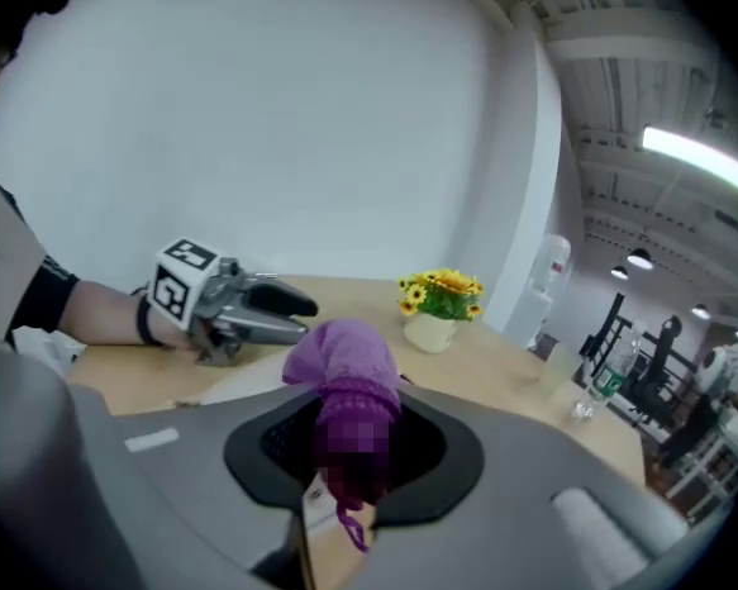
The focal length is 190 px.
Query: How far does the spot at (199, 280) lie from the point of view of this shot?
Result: approx. 15.2 centimetres
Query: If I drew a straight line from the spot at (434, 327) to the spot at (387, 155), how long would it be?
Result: approx. 64.8 centimetres
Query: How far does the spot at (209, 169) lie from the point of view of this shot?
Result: approx. 39.3 centimetres
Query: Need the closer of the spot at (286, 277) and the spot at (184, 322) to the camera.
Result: the spot at (184, 322)
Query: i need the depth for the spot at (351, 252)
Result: approx. 73.3 centimetres
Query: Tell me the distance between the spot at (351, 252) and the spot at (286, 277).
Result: approx. 26.6 centimetres
